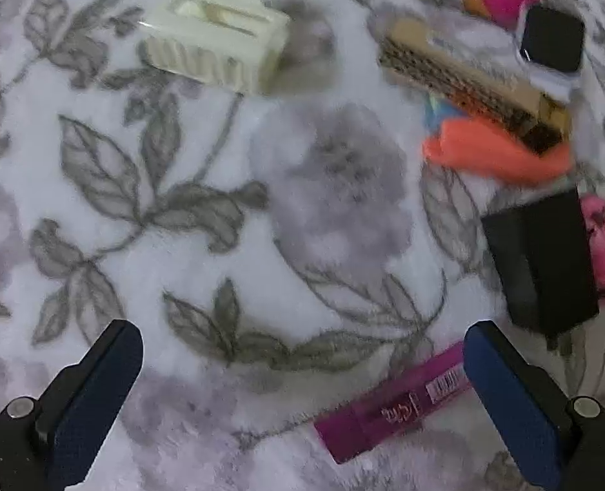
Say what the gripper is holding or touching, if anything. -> Possibly touching a purple packet
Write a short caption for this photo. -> A robot gripper hovers above small, colourful objects scattered on a floral cloth.
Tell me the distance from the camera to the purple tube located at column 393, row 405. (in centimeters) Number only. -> 13.0
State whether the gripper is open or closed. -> Open
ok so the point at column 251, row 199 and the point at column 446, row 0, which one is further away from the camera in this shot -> point at column 446, row 0
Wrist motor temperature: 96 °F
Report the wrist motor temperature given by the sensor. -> The wrist motor temperature is 96 °F.
